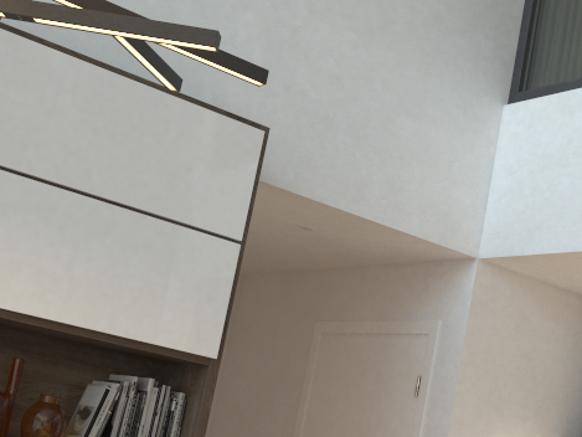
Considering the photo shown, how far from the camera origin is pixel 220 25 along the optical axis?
13.3 ft

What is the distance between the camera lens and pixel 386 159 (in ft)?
14.5

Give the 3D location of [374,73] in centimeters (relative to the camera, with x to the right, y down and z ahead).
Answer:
(33, -58, 443)

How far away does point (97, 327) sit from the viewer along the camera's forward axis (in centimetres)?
336

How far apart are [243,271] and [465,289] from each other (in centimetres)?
182

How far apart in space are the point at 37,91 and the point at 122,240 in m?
0.50

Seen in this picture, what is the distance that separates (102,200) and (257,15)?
43.6 inches

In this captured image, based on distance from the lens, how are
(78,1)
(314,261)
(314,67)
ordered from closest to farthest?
(78,1), (314,67), (314,261)

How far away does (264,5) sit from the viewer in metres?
4.17

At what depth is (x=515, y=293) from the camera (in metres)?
4.76

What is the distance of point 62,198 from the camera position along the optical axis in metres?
3.33

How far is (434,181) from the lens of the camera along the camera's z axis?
14.9ft

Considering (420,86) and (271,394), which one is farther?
(271,394)

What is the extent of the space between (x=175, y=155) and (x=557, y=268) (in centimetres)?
183

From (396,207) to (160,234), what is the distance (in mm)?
1260

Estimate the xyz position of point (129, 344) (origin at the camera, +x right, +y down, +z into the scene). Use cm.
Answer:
(-49, 39, 343)

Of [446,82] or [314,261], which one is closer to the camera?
[446,82]

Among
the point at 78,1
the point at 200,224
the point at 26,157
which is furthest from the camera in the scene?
the point at 200,224

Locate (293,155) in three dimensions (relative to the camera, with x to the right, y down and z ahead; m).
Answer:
(0.01, -0.24, 4.19)

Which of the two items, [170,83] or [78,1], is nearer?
[78,1]

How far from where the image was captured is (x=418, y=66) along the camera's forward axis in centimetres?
456

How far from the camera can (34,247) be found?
327cm

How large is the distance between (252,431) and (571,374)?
1.76m
